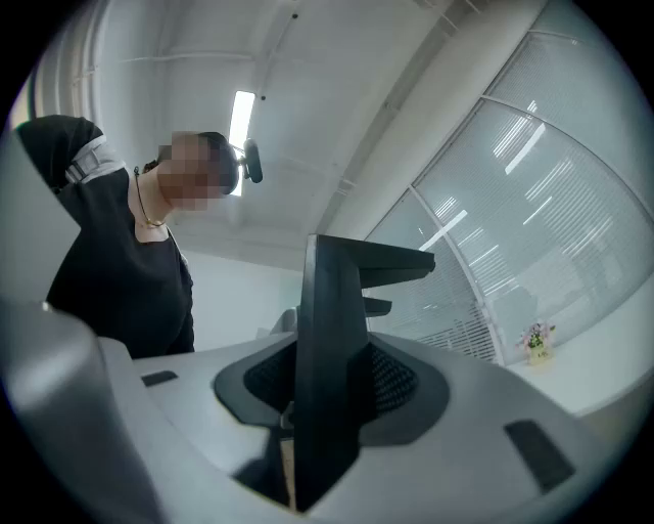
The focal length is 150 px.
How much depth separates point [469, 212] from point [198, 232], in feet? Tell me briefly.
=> Just about 4.8 feet.
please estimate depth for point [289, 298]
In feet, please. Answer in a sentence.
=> The camera is 7.5 feet from point [289, 298].
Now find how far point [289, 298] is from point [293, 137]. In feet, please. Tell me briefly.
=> About 7.4 feet.
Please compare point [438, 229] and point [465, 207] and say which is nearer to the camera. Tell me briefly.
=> Point [465, 207], it seems.
